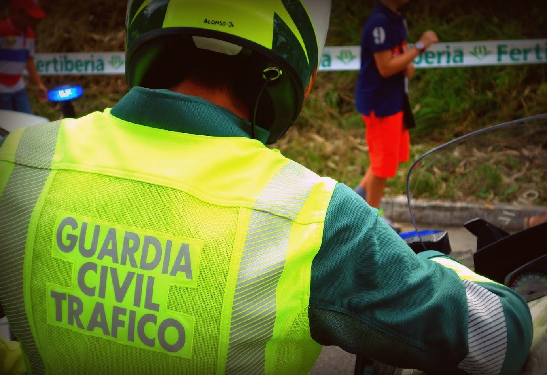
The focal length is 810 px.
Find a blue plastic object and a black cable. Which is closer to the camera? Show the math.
Blue plastic object: pixel (65, 93), depth: about 150.9 cm
Black cable: pixel (256, 104), depth: about 116.9 cm
Compare the depths: 116.9 < 150.9
Closer: black cable
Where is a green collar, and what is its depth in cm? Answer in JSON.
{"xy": [182, 114], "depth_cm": 108.5}
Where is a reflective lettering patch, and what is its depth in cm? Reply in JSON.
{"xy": [123, 283], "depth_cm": 102.5}
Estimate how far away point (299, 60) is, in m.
1.248
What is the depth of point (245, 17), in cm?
118.2
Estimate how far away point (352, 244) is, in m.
1.007
